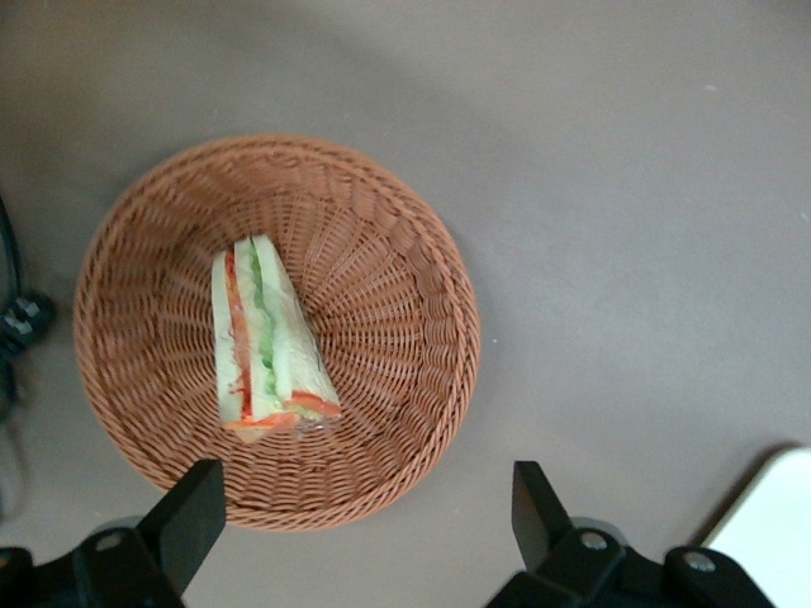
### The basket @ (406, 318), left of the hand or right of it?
Right

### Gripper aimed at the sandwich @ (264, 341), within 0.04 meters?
No

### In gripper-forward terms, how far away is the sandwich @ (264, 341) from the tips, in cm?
14.7 centimeters

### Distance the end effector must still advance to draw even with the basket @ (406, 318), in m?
0.228 meters

